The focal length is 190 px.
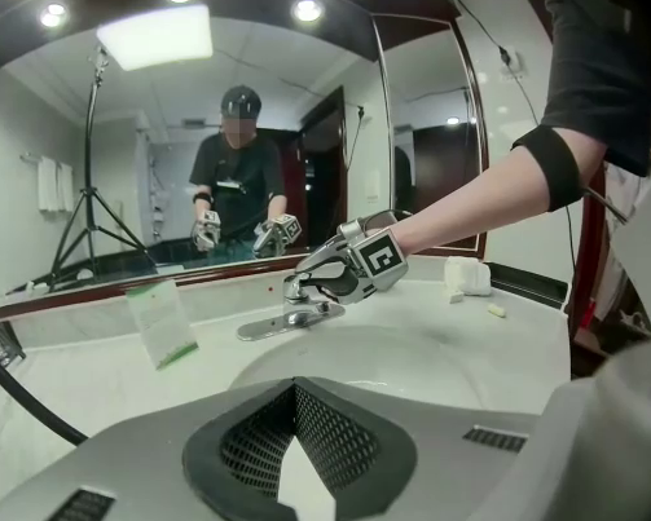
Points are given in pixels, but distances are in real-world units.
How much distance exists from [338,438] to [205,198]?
1127 millimetres

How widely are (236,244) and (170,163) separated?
60.28 inches

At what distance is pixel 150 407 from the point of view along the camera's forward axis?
157 millimetres

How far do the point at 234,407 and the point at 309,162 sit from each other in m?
2.125

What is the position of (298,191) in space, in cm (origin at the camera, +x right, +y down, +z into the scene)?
(-25.9, -69.2, 191.2)

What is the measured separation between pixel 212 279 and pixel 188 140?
7.064ft

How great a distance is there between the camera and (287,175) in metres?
1.803

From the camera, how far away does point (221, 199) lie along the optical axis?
3.193ft

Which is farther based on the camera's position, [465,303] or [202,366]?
[465,303]

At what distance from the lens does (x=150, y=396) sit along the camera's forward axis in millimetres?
174

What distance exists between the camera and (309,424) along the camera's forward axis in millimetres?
79

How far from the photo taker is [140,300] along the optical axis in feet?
0.760

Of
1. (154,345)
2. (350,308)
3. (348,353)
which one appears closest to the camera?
(154,345)

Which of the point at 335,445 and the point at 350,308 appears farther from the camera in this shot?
the point at 350,308

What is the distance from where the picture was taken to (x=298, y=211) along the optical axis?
194.9cm

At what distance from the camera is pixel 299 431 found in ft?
0.278

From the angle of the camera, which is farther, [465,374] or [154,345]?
[465,374]

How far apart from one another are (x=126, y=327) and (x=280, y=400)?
0.474m

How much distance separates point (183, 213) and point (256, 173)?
1349mm

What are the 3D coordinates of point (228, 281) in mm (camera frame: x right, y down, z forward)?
(-224, 46, 414)

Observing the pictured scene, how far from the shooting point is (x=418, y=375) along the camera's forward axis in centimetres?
35.4

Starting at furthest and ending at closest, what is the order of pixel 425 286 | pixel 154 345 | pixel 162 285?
pixel 425 286, pixel 162 285, pixel 154 345

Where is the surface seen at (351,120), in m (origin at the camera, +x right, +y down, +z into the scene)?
(0.192, -0.907, 1.161)
